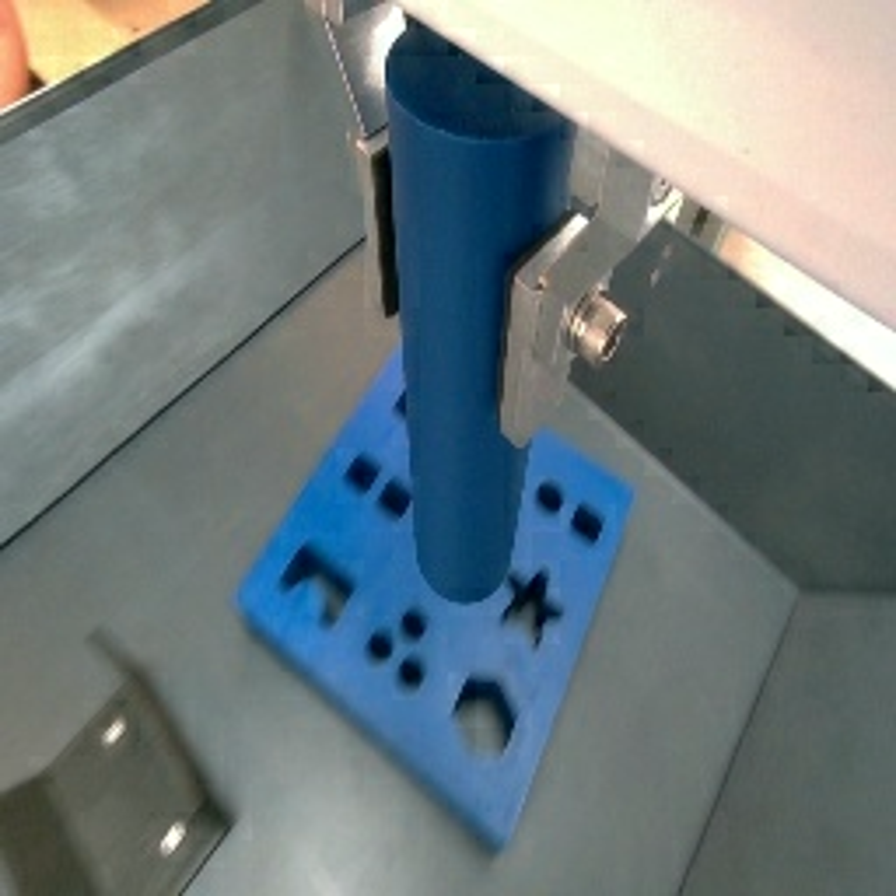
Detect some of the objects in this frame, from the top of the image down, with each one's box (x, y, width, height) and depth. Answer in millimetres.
1. blue board with holes: [238, 354, 396, 493], 418 mm
2. black metal bracket: [0, 637, 231, 259], 376 mm

